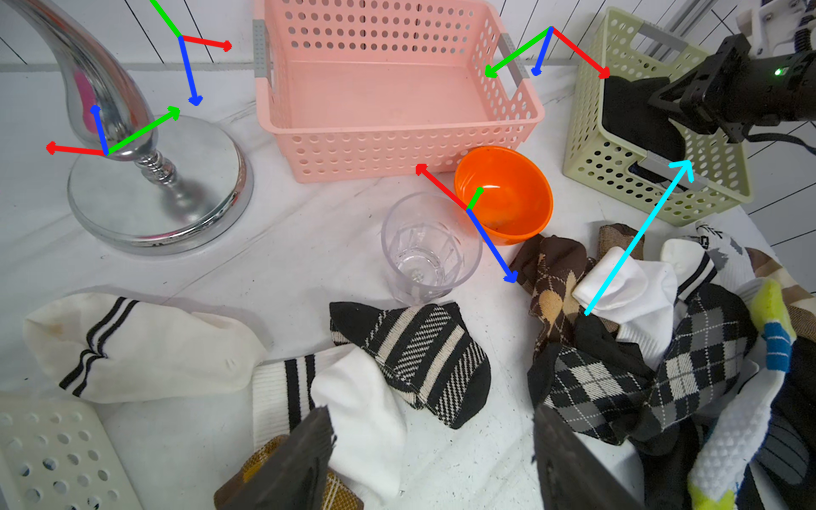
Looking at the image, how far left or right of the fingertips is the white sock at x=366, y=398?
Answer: Roughly 4.3 centimeters to the left for the white sock at x=366, y=398.
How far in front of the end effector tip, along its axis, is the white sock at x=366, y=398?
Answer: I'd say 9.3 centimeters.
